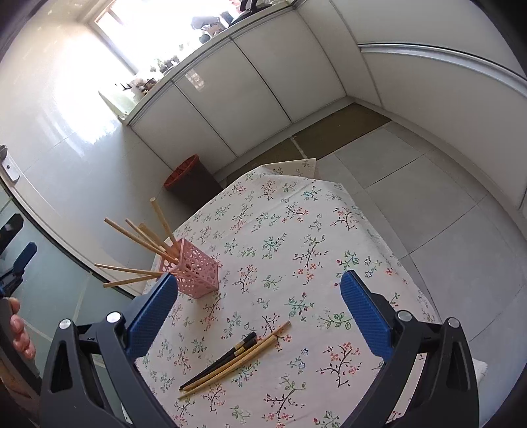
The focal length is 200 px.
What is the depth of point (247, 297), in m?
0.321
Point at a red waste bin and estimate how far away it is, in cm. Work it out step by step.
Position in the image: (193, 184)
Edges: (176, 197), (208, 171)
Apparent size = sqrt((208 - 176)**2 + (197 - 171)**2) = 41 px
Physical size ~ 23.0 cm
Distance = focal length * physical size / apparent size = 200 * 23.0 / 41 = 112.2 cm
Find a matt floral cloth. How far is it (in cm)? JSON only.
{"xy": [282, 236], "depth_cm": 36.3}
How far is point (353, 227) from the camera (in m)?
0.287
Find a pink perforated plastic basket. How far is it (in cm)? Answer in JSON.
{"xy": [196, 269], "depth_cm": 35.2}
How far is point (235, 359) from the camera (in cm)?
24.8
